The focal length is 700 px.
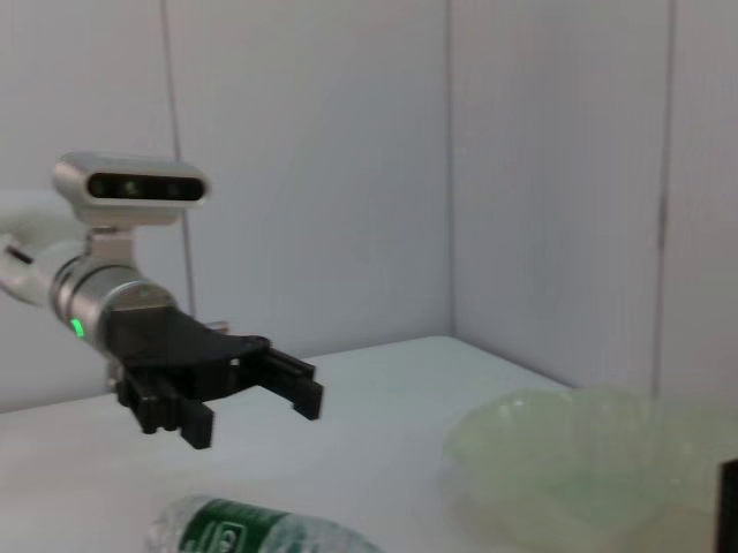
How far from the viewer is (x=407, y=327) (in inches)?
39.03

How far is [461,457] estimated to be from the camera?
49.8 centimetres

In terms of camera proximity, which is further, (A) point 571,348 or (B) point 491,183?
(B) point 491,183

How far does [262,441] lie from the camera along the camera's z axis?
2.174 ft

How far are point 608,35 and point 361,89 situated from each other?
337mm

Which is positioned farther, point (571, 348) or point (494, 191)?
point (494, 191)

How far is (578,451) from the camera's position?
56.4cm

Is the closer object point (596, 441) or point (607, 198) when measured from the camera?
point (596, 441)

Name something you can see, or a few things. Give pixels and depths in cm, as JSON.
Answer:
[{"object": "bottle", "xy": [255, 536], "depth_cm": 38.9}]

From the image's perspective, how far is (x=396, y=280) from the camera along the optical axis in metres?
0.970

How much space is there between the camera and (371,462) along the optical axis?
0.605 metres

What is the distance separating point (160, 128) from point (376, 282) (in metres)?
0.340

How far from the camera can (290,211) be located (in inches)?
35.16

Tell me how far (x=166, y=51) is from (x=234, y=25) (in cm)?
8.4

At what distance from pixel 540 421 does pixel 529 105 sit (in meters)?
0.375

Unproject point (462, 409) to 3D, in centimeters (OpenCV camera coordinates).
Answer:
(8.8, 13.5, 71.5)

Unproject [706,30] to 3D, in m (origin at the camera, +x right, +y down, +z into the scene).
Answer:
(0.258, -0.194, 0.551)

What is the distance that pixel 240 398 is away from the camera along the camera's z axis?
783 millimetres
